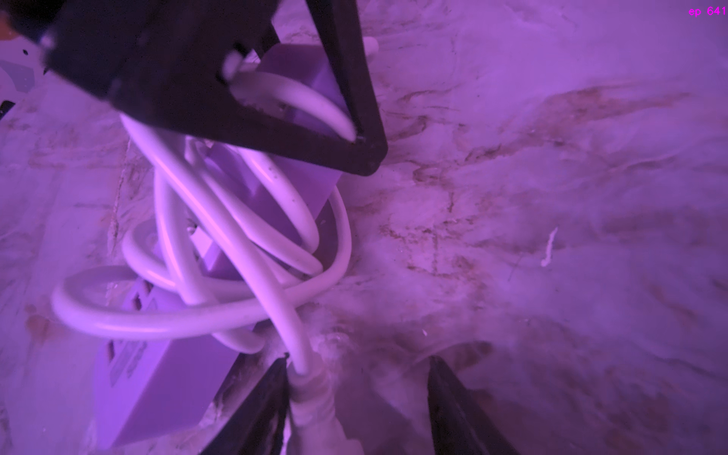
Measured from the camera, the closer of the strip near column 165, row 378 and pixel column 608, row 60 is the strip near column 165, row 378.
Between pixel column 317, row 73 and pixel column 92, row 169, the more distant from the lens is pixel column 92, row 169.
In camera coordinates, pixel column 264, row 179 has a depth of 8.3 centimetres.
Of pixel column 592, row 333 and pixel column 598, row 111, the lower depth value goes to pixel column 592, row 333.
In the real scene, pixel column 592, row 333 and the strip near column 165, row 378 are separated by 16.0 centimetres, point to point.
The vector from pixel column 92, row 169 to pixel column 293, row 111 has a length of 27.3 centimetres.
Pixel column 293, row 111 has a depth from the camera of 8.6 centimetres.
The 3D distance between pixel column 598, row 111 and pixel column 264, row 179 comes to 16.0 centimetres.
